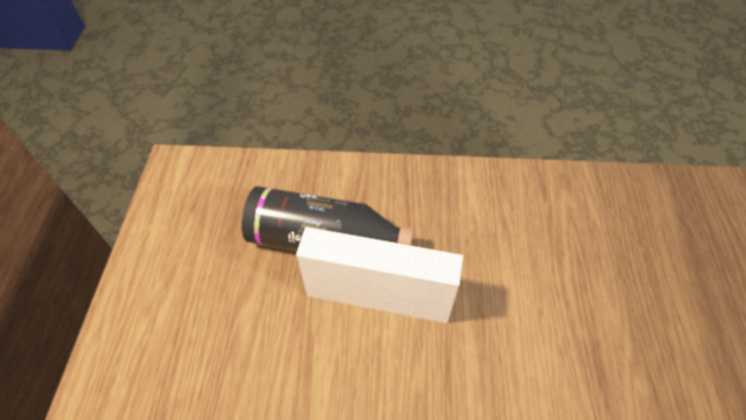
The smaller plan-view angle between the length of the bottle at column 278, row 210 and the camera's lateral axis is 12 deg.
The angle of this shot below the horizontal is 56 deg.
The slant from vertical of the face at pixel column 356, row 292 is 0 deg.
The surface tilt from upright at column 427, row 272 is 89 deg.
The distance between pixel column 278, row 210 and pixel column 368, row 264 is 0.13 meters.
